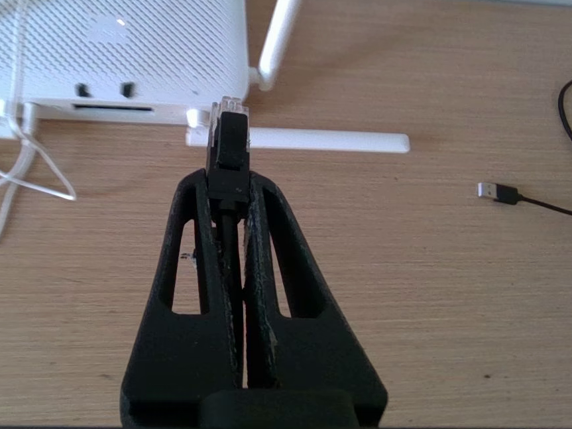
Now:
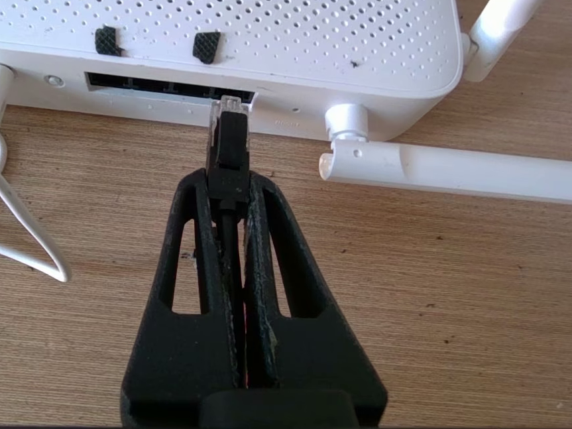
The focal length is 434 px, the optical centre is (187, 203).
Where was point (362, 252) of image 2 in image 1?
hidden
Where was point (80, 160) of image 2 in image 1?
[73, 144]
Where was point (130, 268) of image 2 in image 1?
[103, 193]
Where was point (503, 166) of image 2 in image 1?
[266, 133]
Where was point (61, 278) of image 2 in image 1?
[73, 199]
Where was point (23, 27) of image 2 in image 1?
[42, 86]
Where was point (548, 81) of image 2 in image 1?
[313, 83]
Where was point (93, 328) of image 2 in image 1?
[88, 221]
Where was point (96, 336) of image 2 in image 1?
[89, 224]
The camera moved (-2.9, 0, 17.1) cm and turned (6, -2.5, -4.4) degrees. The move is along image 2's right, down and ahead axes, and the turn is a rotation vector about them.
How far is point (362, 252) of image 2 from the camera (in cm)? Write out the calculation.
In image 1: hidden, so can't triangulate
Depth ≈ 15.2 cm
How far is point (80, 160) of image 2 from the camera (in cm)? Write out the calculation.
In image 1: (73, 144)
Lens distortion: small
With the camera's turn undone = (73, 144) rotated by (-6, 2.5, 4.4) degrees = (97, 182)
Parallax in y = 182 − 160 = 22 px
Pixels from centre = 182 − 203 = -21 px
Depth = (focal length × move down − pixels from centre × move ahead) / parallax = (434 × 0 − (-21) × 17.1) / 22 = (0 − (-359.1)) / 22 = 359.1 / 22 = 16.3 cm
